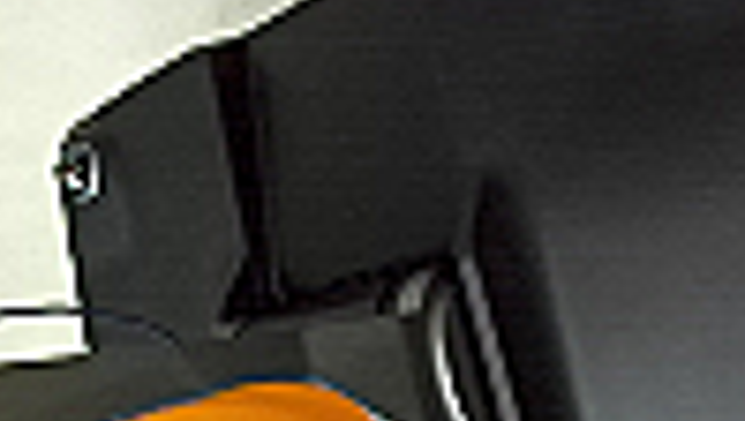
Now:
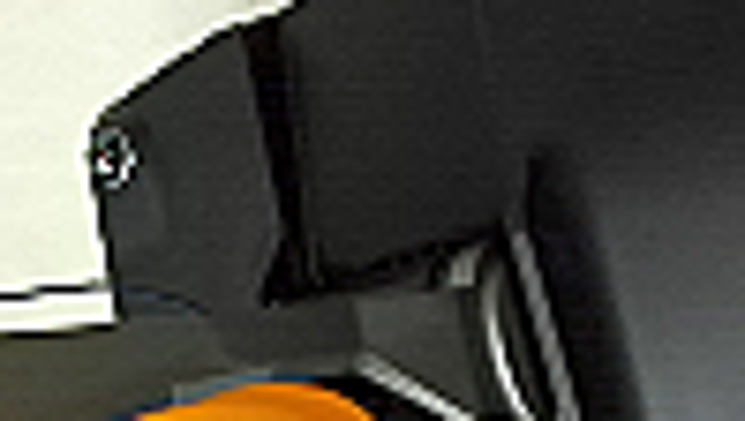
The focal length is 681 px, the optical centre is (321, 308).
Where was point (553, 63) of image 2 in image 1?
[501, 96]
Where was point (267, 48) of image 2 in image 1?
[233, 71]
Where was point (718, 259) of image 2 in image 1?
[654, 287]
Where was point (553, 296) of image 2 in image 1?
[499, 323]
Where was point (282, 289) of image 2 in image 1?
[245, 306]
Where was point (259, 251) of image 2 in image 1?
[223, 269]
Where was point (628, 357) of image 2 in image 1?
[570, 379]
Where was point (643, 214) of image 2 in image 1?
[584, 242]
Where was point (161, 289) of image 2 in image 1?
[128, 304]
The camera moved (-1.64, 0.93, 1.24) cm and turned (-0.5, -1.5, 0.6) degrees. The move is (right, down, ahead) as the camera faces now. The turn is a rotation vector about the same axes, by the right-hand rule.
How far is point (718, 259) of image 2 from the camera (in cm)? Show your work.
Same point in image 1: (654, 287)
Lens distortion: small
With the camera's turn undone = (654, 287) rotated by (0.5, 1.5, -0.6) degrees = (676, 277)
Disparity in x = 676 - 718 = -42 px
Pixels from centre = 676 - 321 = 355 px
Depth = (focal length × move right - pixels from centre × move ahead) / disparity = (681 × (-1.64) - 355 × 1.24) / (-42) = (-1116.84 - 440.2) / (-42) = -1557.04 / (-42) = 37.1 cm
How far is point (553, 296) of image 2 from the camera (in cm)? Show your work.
Same point in image 1: (499, 323)
Lens distortion: small
With the camera's turn undone = (499, 323) rotated by (0.5, 1.5, -0.6) degrees = (518, 315)
Disparity in x = 518 - 553 = -35 px
Pixels from centre = 518 - 321 = 197 px
Depth = (focal length × move right - pixels from centre × move ahead) / disparity = (681 × (-1.64) - 197 × 1.24) / (-35) = (-1116.84 - 244.28) / (-35) = -1361.12 / (-35) = 38.9 cm
